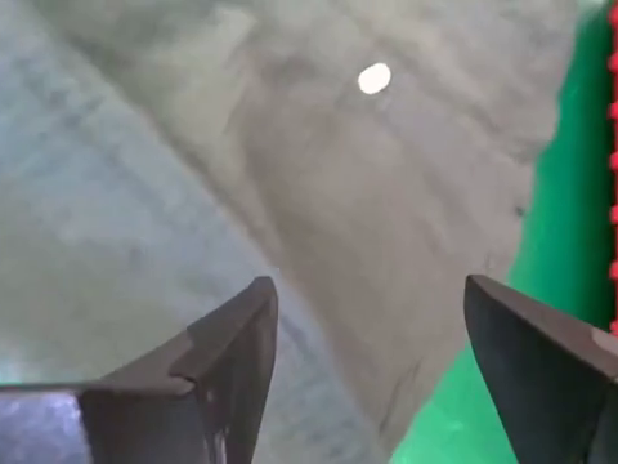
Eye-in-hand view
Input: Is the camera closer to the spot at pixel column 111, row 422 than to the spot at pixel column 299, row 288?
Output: Yes
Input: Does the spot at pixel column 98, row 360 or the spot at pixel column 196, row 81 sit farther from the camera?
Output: The spot at pixel column 196, row 81
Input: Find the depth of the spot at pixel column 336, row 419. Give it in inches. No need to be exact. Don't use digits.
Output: Seven inches
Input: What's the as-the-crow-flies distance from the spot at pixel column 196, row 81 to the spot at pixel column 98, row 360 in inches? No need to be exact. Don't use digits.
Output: Four inches
